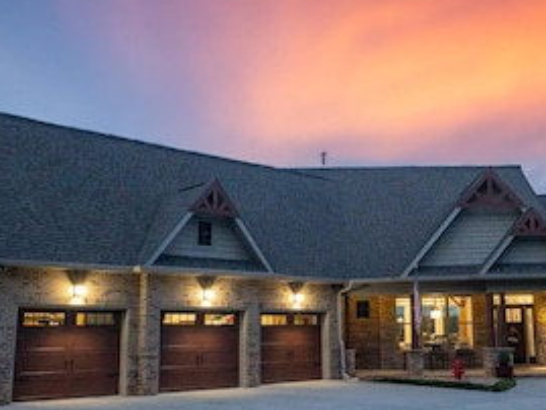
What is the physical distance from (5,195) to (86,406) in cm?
638

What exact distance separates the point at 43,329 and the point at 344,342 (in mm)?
11510

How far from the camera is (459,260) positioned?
22838 mm

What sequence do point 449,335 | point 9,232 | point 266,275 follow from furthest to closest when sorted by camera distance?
1. point 449,335
2. point 266,275
3. point 9,232

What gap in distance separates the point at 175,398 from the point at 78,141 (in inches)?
369

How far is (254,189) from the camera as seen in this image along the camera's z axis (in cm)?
2480

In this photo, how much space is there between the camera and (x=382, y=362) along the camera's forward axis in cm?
2471

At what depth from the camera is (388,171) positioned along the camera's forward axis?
2921cm

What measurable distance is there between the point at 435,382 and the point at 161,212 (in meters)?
10.3

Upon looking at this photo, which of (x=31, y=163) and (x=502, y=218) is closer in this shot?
(x=31, y=163)

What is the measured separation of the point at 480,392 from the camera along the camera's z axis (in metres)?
17.6

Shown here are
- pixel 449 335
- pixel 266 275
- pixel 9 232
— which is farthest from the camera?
pixel 449 335

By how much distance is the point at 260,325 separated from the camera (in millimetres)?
21174

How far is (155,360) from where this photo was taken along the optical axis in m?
18.2

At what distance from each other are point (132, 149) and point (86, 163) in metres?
2.27

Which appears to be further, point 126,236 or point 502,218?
point 502,218

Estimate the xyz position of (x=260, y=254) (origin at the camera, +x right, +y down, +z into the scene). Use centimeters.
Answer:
(-37, 163, 2029)

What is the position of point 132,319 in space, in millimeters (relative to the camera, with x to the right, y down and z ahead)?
(-4062, 3358, 18346)

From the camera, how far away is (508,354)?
21.0 meters

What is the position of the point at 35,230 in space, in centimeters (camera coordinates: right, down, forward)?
(-645, 70, 1729)

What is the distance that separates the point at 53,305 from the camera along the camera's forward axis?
1719 cm

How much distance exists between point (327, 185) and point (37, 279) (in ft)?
47.6

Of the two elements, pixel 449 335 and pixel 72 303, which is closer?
pixel 72 303
